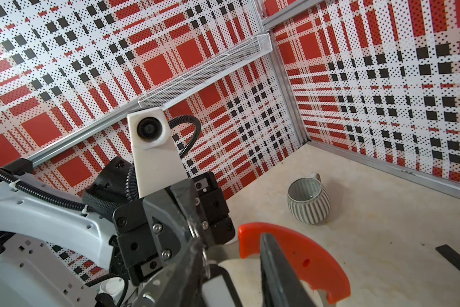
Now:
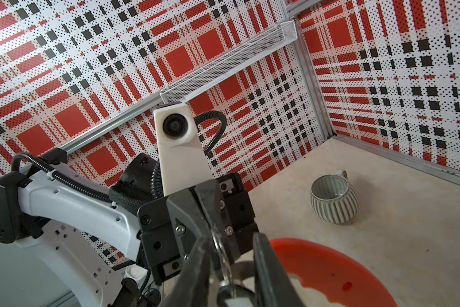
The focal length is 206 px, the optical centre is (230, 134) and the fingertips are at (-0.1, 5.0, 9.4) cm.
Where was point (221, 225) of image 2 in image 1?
[196, 218]
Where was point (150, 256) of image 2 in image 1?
[127, 257]
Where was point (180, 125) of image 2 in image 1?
[154, 128]
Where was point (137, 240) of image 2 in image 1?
[109, 247]
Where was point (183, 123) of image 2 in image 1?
[158, 126]
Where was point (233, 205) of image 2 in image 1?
[208, 203]
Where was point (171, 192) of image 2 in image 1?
[146, 194]
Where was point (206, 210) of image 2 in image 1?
[181, 206]
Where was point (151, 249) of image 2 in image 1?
[128, 250]
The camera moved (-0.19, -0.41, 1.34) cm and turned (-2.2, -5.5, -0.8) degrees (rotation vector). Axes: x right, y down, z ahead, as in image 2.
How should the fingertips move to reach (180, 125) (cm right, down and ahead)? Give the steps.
In image 1: (154, 128)
Lens distortion: small
Without the rotation = (154, 128) rotated by (2.2, 5.5, 0.8) degrees = (176, 119)
Shift in y = 119 - 125 = -6 px, too small to triangulate
Estimated depth ≈ 18.2 cm
Right of the camera = (x - centre x) * depth / focal length = (180 - 230) * 18.2 / 206 = -4.4 cm
Down from the camera = (y - centre y) * depth / focal length = (125 - 134) * 18.2 / 206 = -0.8 cm
From the fingertips = (right, down, depth) - fingertips = (-4.4, -0.8, 18.2) - (-0.1, 5.0, 9.4) = (-4.3, -5.8, 8.8) cm
Between the fingers? no
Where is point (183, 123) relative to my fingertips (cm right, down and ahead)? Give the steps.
In image 1: (158, 126)
Lens distortion: small
Without the rotation = (158, 126) rotated by (2.2, 5.5, 0.8) degrees = (180, 118)
Shift in y = 118 - 123 = -5 px, too small to triangulate
Estimated depth ≈ 18.3 cm
Right of the camera = (x - centre x) * depth / focal length = (183 - 230) * 18.3 / 206 = -4.2 cm
Down from the camera = (y - centre y) * depth / focal length = (123 - 134) * 18.3 / 206 = -1.0 cm
From the fingertips = (right, down, depth) - fingertips = (-4.2, -1.0, 18.3) - (-0.1, 5.0, 9.4) = (-4.1, -6.0, 8.9) cm
Between the fingers? no
